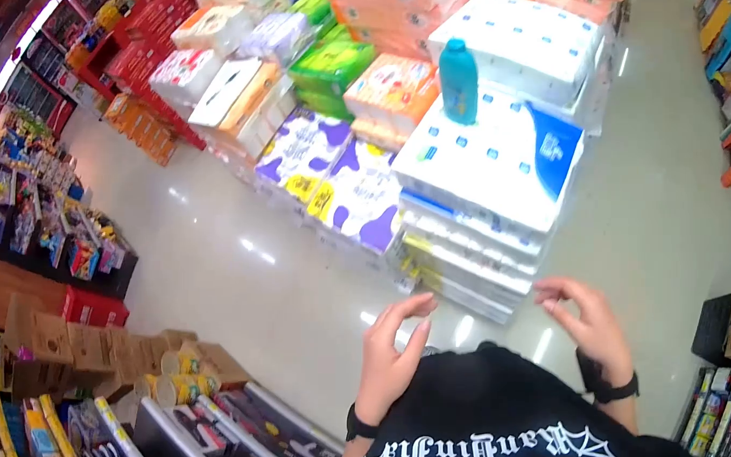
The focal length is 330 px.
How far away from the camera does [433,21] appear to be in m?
0.689

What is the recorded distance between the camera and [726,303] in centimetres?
80.0

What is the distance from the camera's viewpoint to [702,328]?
3.087 feet

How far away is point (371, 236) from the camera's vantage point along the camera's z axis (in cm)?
89.2

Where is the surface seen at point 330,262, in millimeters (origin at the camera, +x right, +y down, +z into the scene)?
(-173, 161, 1593)

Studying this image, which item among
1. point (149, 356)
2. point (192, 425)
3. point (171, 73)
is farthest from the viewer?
point (149, 356)

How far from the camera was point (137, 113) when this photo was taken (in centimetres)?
189.7

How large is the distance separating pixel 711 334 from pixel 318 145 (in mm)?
1976

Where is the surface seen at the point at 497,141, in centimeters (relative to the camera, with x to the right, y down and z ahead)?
(25.4, -17.7, 60.2)

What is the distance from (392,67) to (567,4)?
25.27 inches

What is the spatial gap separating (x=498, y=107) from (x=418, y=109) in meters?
0.203

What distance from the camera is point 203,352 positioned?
141.4 cm

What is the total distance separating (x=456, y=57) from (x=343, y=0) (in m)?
0.507

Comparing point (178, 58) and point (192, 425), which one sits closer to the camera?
point (192, 425)

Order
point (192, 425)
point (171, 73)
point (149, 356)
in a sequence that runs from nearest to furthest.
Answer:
point (192, 425) < point (171, 73) < point (149, 356)

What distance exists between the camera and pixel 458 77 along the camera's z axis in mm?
526

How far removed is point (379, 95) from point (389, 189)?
263 mm

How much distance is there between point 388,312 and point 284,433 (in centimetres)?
119.5

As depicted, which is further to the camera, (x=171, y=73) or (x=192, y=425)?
(x=171, y=73)

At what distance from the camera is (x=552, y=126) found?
583 mm

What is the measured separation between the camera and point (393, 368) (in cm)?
31.5

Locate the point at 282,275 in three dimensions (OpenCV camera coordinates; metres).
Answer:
(-0.523, 0.281, 2.011)
